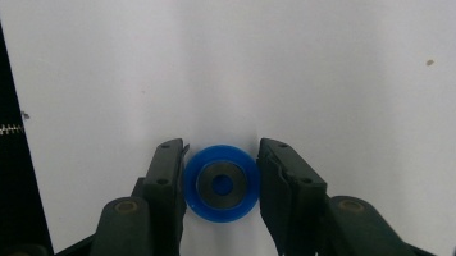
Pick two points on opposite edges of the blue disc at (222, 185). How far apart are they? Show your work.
True span ≈ 2.5 cm
Edges: (222, 145), (222, 222)
Span in the image = 222 - 145 = 77 px
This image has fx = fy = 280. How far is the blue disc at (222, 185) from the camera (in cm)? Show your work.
Distance = focal length × true span / span in the image = 280 × 2.5 / 77 = 9.1 cm
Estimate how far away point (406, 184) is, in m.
0.11
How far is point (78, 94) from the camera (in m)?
0.11
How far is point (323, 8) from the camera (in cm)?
10.6
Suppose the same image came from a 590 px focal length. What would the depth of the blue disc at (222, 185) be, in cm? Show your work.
Distance = focal length × true span / span in the image = 590 × 2.5 / 77 = 19.2 cm
